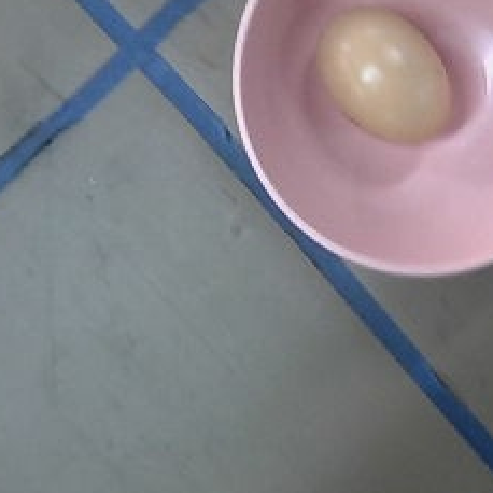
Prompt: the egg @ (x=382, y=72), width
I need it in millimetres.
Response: The egg @ (x=382, y=72): about 41 millimetres.

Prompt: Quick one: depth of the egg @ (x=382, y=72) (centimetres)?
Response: Somewhere near 37.3 centimetres.

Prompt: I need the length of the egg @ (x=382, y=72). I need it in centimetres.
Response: Maybe 5.9 centimetres.

